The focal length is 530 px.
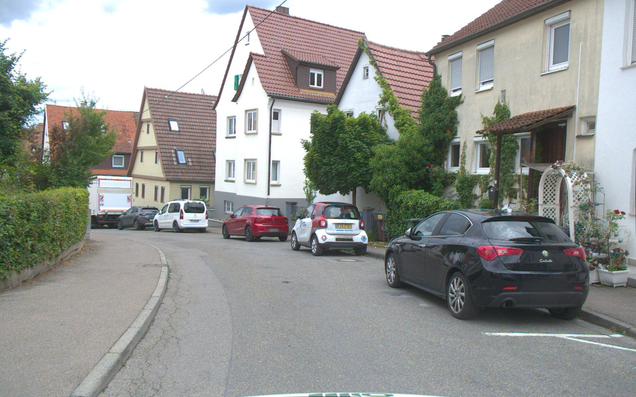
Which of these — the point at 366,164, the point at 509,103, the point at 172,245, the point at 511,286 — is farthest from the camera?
the point at 366,164

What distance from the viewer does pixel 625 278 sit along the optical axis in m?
9.24

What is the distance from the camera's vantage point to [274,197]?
102 ft

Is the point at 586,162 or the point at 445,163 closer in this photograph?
the point at 586,162

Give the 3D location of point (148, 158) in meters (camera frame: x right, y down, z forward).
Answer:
(-14.37, -2.91, 43.93)

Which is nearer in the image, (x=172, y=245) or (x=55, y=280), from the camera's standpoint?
(x=55, y=280)

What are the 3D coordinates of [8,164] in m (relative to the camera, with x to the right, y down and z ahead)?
(-11.51, -1.07, 19.59)

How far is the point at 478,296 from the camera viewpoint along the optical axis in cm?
676

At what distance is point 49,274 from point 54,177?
354 inches

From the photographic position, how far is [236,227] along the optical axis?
73.5 ft

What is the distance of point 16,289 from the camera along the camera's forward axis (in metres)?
8.00

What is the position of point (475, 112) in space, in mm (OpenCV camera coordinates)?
(4707, -2426, 16535)

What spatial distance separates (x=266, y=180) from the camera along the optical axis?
30.9 metres

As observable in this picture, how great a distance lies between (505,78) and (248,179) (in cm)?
2028

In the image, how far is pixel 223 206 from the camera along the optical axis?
37.5 metres

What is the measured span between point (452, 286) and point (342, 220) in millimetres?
8386

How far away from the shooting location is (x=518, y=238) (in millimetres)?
6926

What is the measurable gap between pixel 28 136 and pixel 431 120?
580 inches

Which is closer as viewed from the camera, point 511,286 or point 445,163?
point 511,286

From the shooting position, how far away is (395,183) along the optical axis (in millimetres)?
18006

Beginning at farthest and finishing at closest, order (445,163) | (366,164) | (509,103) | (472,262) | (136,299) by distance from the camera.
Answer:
1. (366,164)
2. (445,163)
3. (509,103)
4. (136,299)
5. (472,262)

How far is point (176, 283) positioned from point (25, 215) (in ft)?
9.07

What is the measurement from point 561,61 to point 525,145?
2346mm
